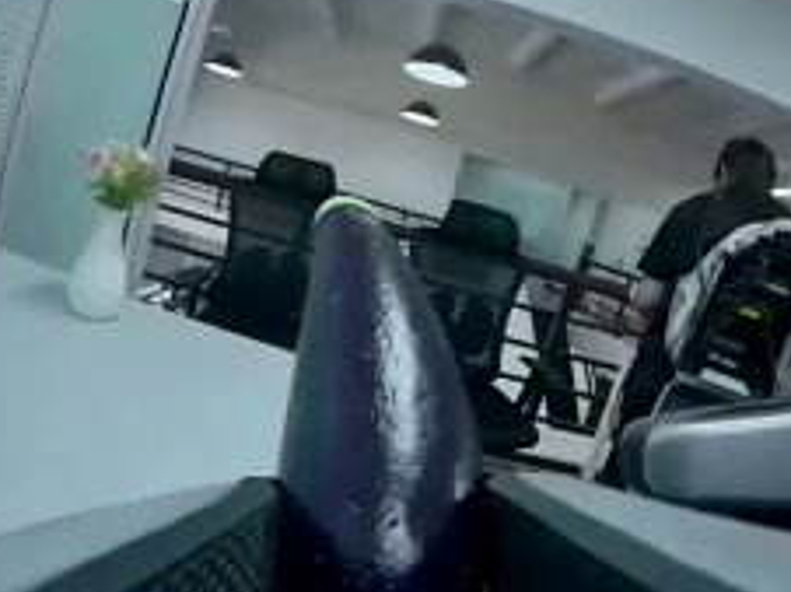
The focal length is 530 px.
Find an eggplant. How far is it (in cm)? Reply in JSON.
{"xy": [376, 453], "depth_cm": 9.6}
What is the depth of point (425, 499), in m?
0.093
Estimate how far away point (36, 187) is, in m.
1.547
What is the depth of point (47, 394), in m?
0.587
